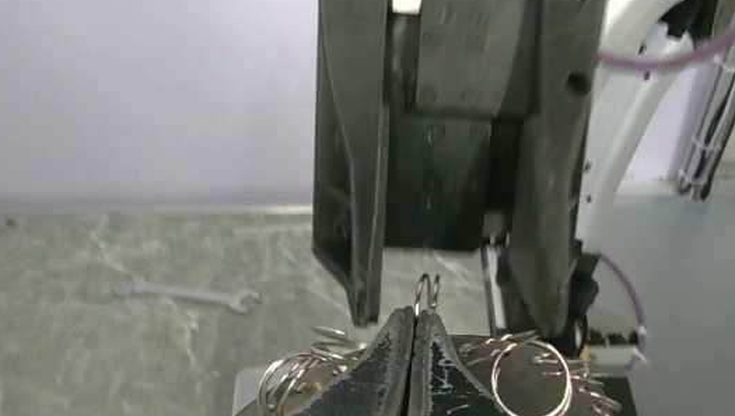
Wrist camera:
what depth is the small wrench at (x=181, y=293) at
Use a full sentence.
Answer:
The small wrench at (x=181, y=293) has a depth from the camera of 706 millimetres.
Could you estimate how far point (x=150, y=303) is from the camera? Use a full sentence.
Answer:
Measured from the camera, point (x=150, y=303) is 700 millimetres away.
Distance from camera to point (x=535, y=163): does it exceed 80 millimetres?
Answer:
yes
